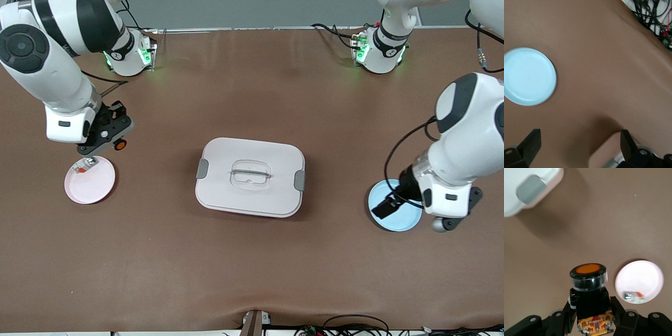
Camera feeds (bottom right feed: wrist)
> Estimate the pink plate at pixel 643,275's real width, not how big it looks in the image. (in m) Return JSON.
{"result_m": 0.193}
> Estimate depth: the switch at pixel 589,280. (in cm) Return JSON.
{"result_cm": 11.7}
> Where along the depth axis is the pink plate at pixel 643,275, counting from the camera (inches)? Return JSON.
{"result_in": 20.8}
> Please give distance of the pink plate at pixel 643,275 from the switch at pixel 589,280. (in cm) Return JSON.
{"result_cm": 45.1}
